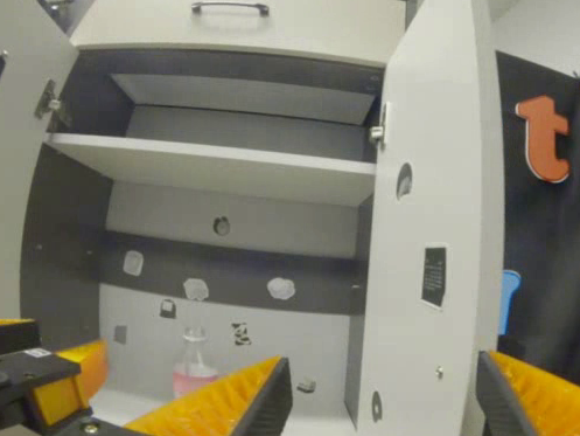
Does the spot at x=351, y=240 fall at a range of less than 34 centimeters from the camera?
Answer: nope
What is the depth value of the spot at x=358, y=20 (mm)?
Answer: around 478 millimeters
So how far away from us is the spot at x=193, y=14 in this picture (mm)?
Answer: around 474 millimeters
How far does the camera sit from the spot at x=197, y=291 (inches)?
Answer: around 26.8 inches
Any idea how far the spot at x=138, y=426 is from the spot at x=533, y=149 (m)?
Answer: around 0.984 meters
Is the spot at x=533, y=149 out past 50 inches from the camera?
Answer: nope
